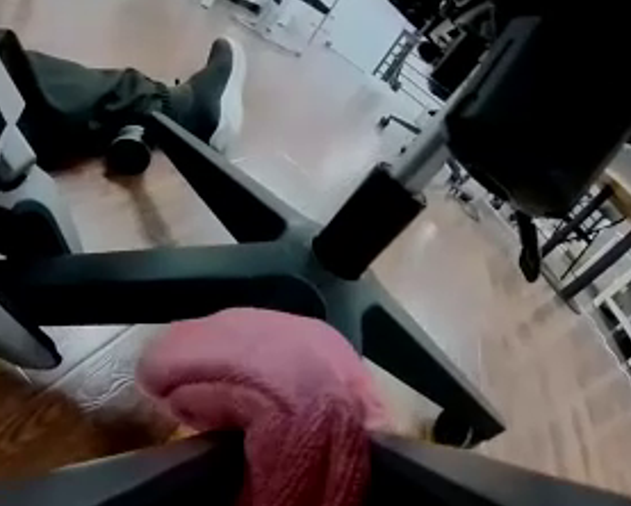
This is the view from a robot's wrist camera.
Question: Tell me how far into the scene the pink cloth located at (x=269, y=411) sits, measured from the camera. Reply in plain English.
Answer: Roughly 3.6 inches.

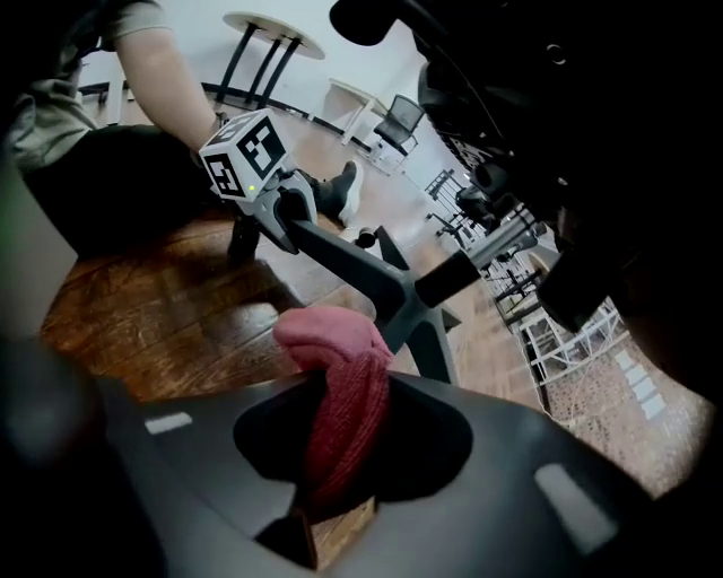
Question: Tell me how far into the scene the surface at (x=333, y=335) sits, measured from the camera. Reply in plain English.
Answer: Roughly 3.9 inches.

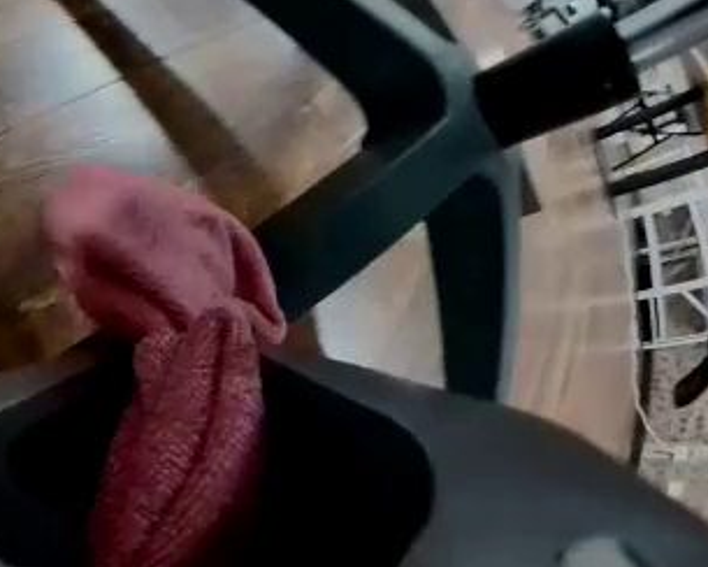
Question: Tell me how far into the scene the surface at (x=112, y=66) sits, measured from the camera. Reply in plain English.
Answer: Roughly 7.3 inches.

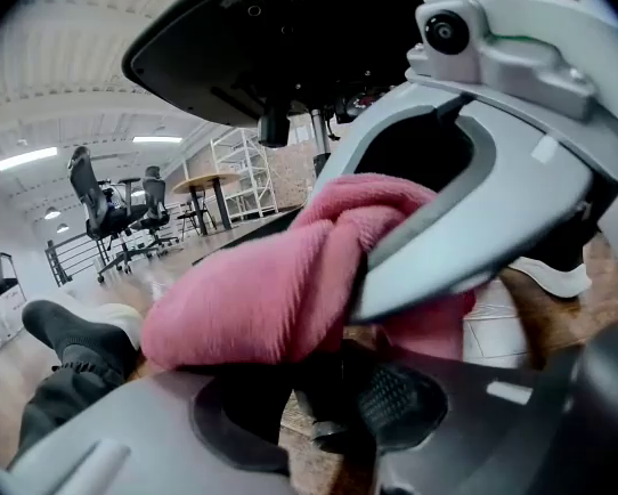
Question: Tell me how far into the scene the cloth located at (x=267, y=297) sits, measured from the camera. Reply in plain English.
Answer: Roughly 2.1 inches.

